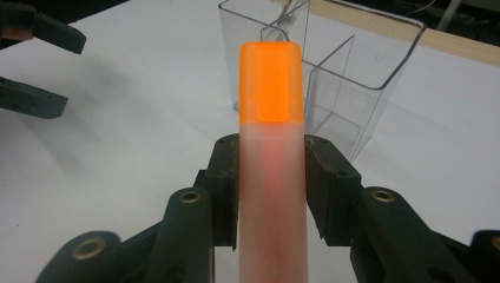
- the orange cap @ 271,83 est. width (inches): 0.9
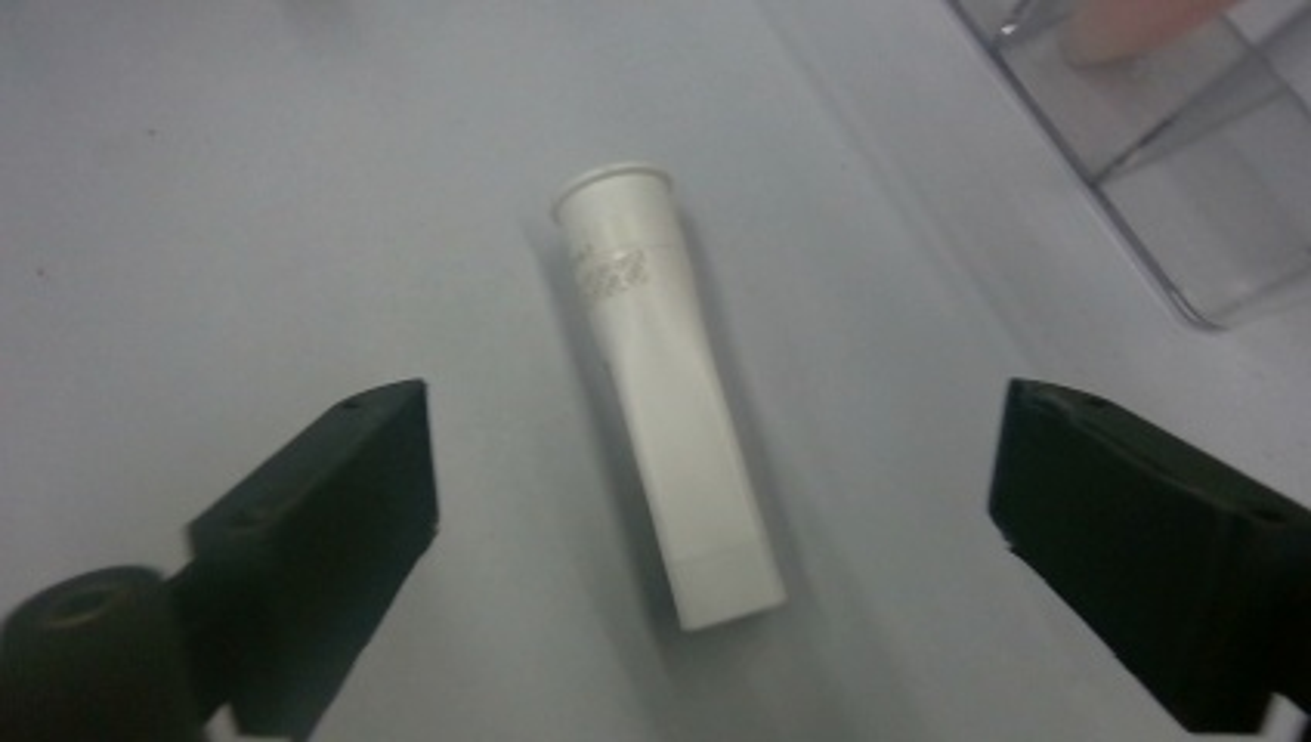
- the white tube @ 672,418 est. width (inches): 0.8
